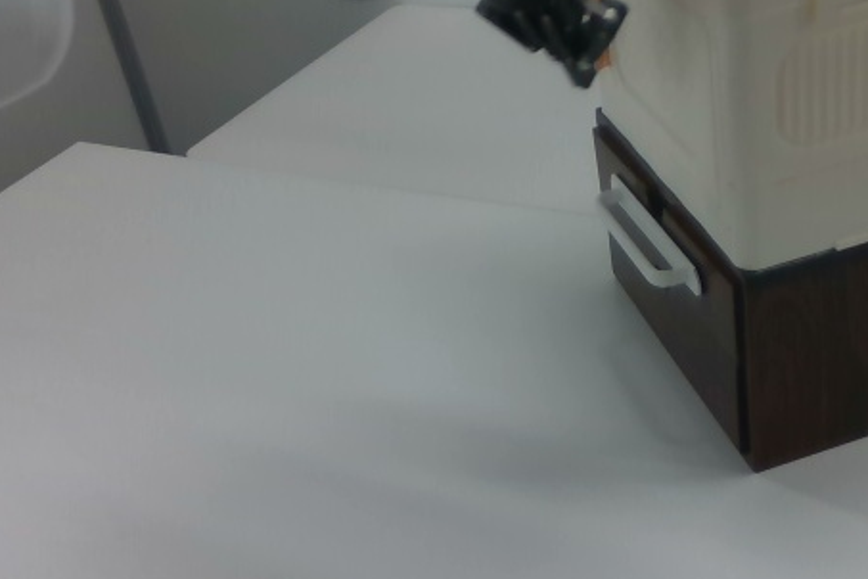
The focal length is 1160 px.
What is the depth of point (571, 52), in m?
0.891
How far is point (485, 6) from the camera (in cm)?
89.1
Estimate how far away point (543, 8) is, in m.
0.852
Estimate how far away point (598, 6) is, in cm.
83.8
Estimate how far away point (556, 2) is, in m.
0.837
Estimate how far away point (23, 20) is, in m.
0.536
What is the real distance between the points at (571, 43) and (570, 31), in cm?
1.4
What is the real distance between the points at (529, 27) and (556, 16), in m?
0.034
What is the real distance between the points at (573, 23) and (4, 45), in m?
0.427
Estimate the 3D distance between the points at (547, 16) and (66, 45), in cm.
37.0
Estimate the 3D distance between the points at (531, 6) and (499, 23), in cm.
9.0
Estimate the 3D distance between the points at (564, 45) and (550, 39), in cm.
2.0
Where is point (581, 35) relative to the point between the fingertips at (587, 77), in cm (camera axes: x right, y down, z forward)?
-0.6, -2.5, -4.6
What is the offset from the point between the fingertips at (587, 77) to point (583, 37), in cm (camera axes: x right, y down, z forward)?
-0.5, -2.3, -4.9
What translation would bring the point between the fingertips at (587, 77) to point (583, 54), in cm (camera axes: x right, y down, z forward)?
-0.5, -0.8, -5.7
